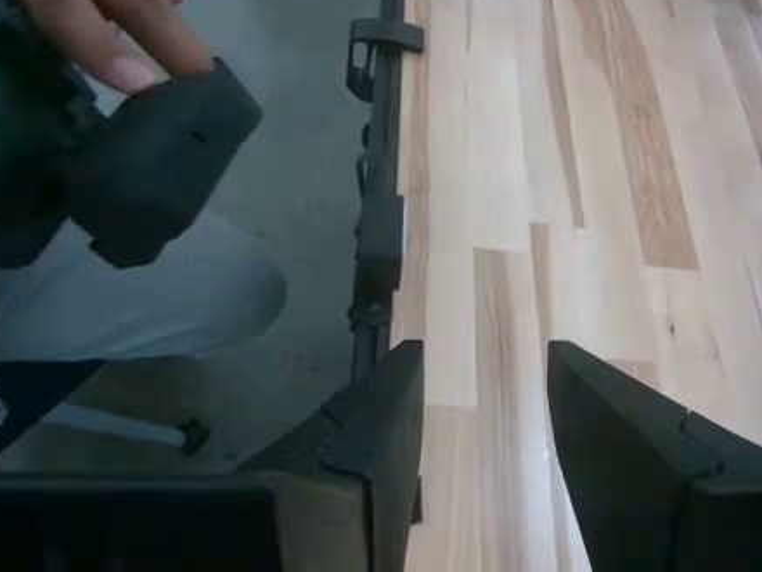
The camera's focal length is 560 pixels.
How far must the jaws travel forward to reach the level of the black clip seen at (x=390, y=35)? Around 40.3 cm.
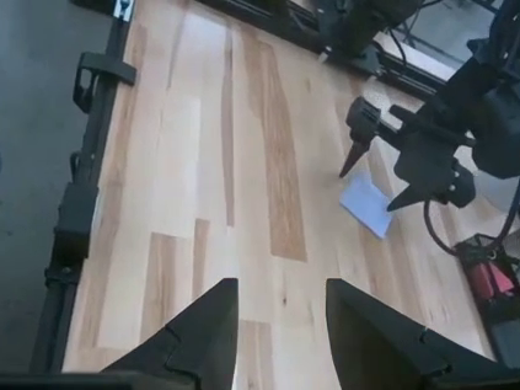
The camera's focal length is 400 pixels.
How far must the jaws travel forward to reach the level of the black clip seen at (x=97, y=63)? Around 37.9 cm.
